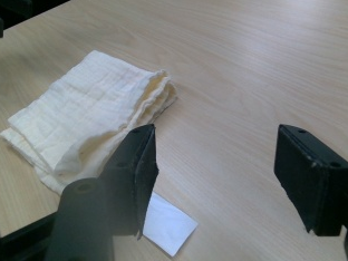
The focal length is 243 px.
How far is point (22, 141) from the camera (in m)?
0.254
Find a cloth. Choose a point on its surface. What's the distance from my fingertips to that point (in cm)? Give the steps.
Where the fingertips would meet: pixel (213, 141), depth: about 11.2 cm
Cloth: pixel (93, 112), depth: about 24.8 cm
Forward = object depth - fingertip depth = 24.8 - 11.2 = 13.6 cm
Right of the fingertips: about -11.3 cm
Down from the fingertips: about -2.2 cm
Straight-line distance = sqrt(forward^2 + right^2 + down^2) = sqrt(13.6^2 + (-11.3)^2 + (-2.2)^2) = 17.8 cm
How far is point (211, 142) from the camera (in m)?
0.217
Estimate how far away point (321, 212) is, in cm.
7.1
